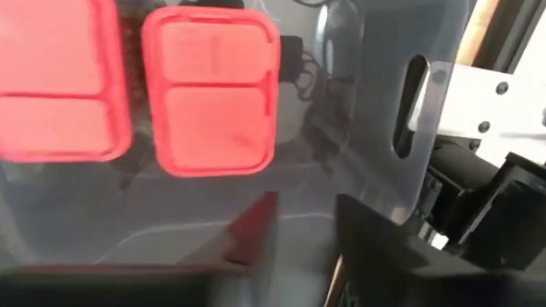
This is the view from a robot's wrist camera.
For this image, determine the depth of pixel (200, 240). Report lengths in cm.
around 25.5 centimeters
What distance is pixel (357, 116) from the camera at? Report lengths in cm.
around 22.7 centimeters
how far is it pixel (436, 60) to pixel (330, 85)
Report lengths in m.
around 0.075 meters
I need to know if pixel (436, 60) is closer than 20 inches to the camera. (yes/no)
yes
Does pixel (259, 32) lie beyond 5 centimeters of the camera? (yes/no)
yes
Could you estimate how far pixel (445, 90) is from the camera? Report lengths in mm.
around 208 millimeters
